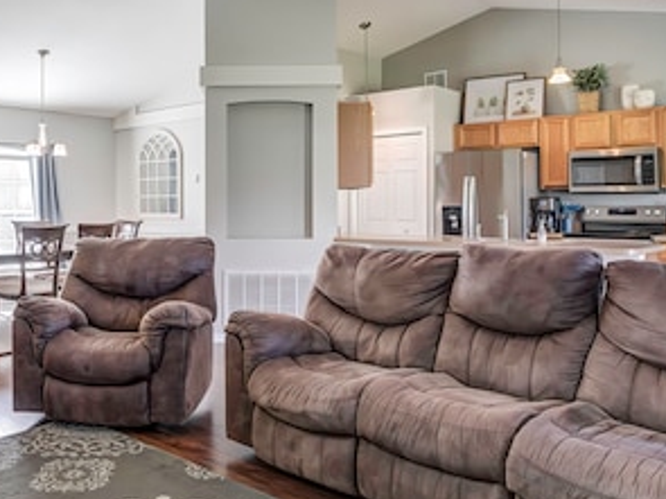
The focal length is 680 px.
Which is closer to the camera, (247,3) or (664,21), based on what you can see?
(247,3)

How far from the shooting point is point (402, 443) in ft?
8.65

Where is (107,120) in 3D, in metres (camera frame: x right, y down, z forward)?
(-3.28, -1.87, 9.36)

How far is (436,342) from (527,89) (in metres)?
5.18

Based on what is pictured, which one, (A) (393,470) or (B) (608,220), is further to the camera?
(B) (608,220)

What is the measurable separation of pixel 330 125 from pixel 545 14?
3.59 m

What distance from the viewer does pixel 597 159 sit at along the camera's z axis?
719 centimetres

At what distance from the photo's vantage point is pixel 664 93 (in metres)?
6.98

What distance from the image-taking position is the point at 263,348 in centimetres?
326

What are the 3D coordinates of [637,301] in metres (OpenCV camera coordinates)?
(1.13, 0.18, 2.74)

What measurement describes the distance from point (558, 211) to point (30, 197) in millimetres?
6563

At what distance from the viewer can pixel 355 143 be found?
6.30 metres

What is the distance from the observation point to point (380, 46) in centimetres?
830

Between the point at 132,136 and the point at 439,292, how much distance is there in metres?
7.03

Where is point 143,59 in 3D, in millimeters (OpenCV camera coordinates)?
(-2099, -2095, 7108)

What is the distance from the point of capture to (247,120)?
549cm

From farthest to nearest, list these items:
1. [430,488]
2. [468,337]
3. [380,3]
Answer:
[380,3], [468,337], [430,488]

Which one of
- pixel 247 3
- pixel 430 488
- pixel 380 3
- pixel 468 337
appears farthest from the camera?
pixel 380 3

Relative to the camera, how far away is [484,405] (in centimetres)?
263

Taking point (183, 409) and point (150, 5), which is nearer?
point (183, 409)

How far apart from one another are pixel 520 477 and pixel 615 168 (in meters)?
5.48

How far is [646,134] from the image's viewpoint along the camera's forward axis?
695 centimetres

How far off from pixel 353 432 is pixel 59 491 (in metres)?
1.24
